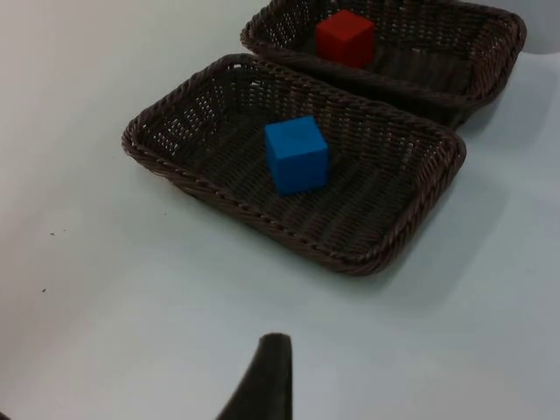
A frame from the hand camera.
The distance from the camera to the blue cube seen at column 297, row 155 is 0.49 m.
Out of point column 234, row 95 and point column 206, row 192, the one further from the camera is point column 234, row 95.
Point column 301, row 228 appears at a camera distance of 0.49 m.
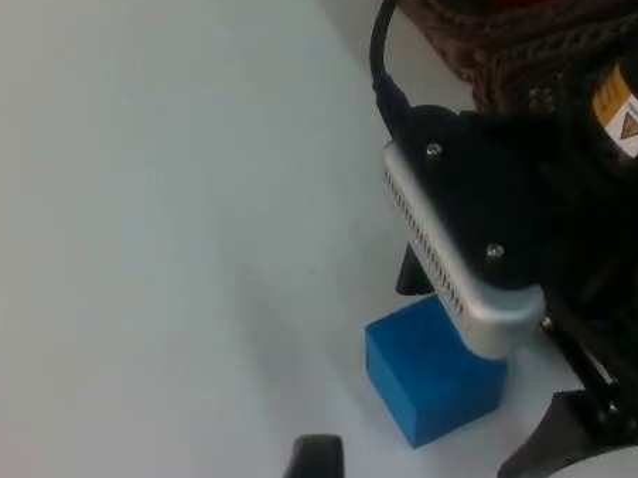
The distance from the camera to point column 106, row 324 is 0.48 m.
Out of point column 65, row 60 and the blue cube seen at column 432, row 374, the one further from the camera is point column 65, row 60.
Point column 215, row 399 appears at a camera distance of 0.45 m.
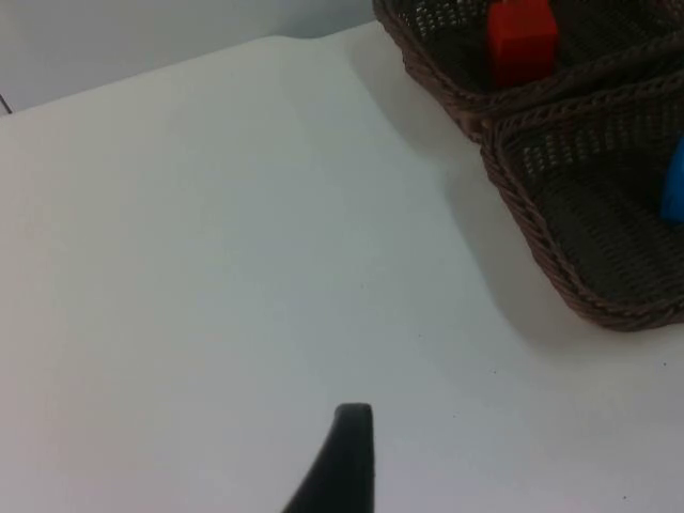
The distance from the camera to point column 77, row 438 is 0.45 m.
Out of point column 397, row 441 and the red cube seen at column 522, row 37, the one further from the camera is the red cube seen at column 522, row 37.
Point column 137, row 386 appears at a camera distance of 0.47 m.
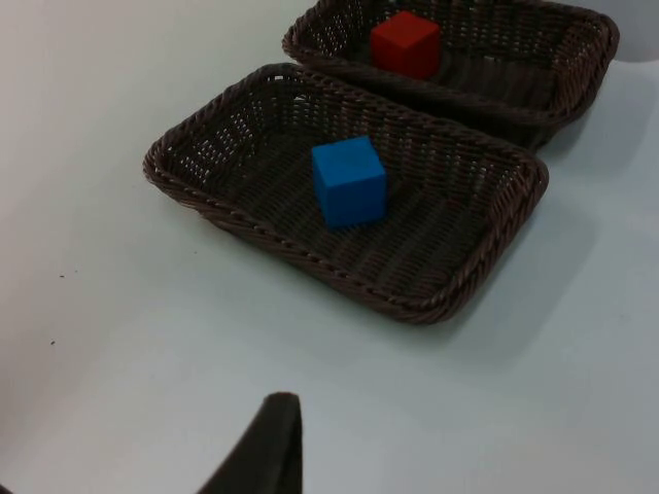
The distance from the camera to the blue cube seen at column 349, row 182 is 0.49 m.
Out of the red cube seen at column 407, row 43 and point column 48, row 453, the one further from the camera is the red cube seen at column 407, row 43.
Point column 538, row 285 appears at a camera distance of 0.49 m.
